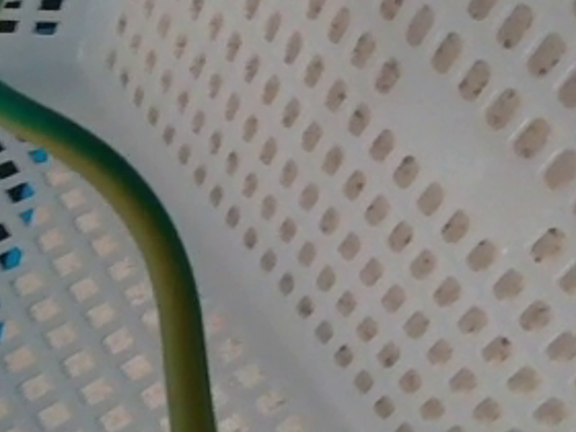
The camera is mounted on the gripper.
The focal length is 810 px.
Q1. Based on this photo, what's the distance between pixel (490, 161) and pixel (27, 11), in cm?
A1. 16 cm

Q2. Could you estimate how far pixel (13, 229) is from the camera, in cm?
A2. 26 cm

Q3. Can you tell how far pixel (83, 319) is from the camera, in cm?
A3. 25 cm

Q4. Pixel (338, 319) farther than pixel (484, 68) by, in cm?
A4. 5 cm

Q5. Work out how far pixel (27, 11) is from the camera's viewpoint. (Unit: cm)
A5. 27 cm

